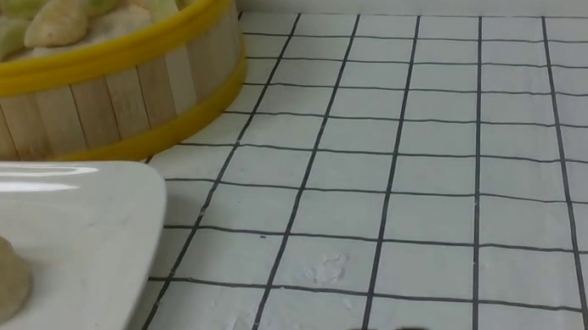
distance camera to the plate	39.8 cm
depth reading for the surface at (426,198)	41.5 cm
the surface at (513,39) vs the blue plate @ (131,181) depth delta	Not in frame
